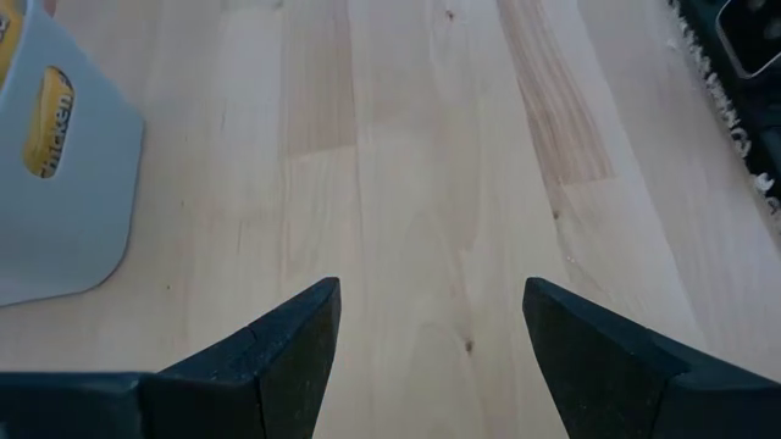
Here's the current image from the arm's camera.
Question: Q: Based on the wrist camera image, which vertical direction must the end effector shift to point directly at the yellow Maruchan packet @ column 50, row 121?
Answer: Up in the wrist-cam view.

Question: Which side of the fingers is the yellow Maruchan packet @ column 50, row 121 on, and how far over? (in centimetres)
Answer: Looks like 16.7 cm to the left.

Question: How much approach distance remains between the fingertips and the yellow Maruchan packet @ column 50, row 121? (in centimetres)
Answer: 8.7 cm from the fingertips.

